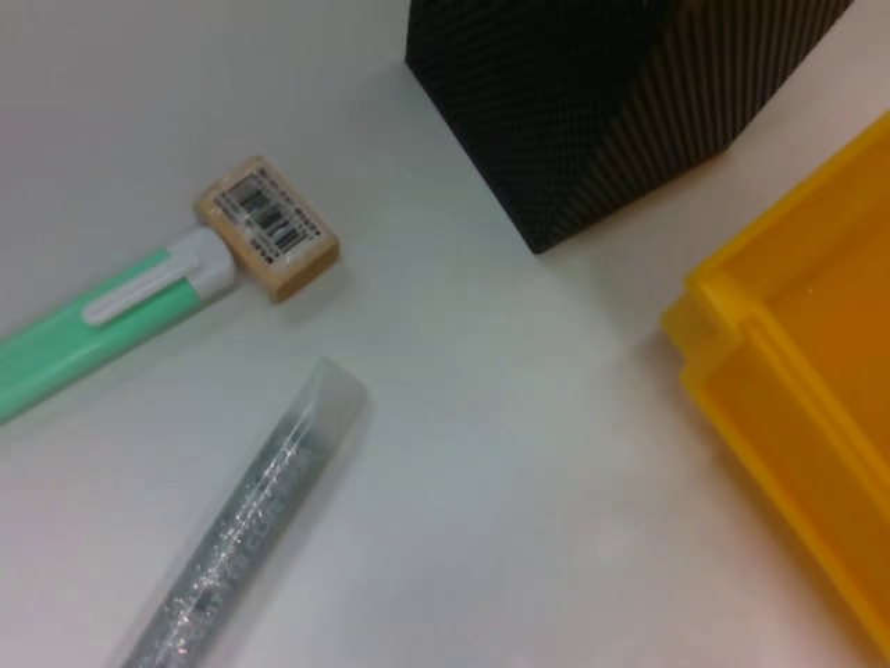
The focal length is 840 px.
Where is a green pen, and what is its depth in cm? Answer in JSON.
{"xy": [168, 284], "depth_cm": 21.2}
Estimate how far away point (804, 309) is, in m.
0.24
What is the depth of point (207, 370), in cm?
21.5
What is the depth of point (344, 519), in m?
0.21
